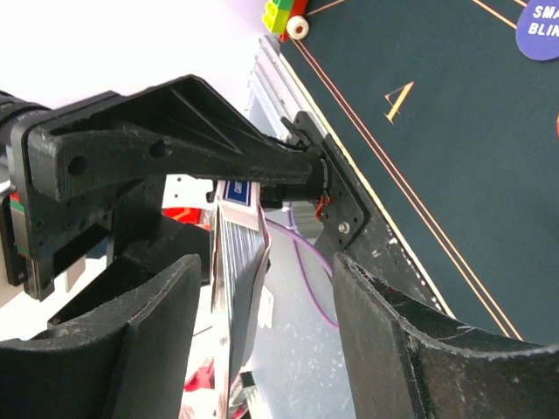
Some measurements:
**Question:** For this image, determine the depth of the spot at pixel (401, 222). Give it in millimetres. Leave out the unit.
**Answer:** 380

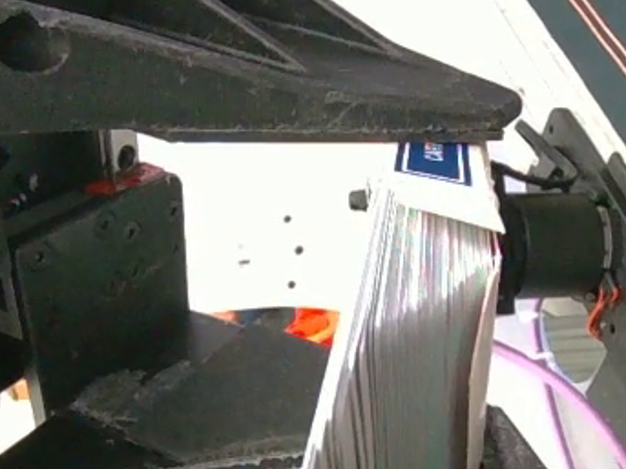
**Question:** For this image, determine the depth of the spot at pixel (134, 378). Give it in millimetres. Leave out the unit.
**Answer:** 189

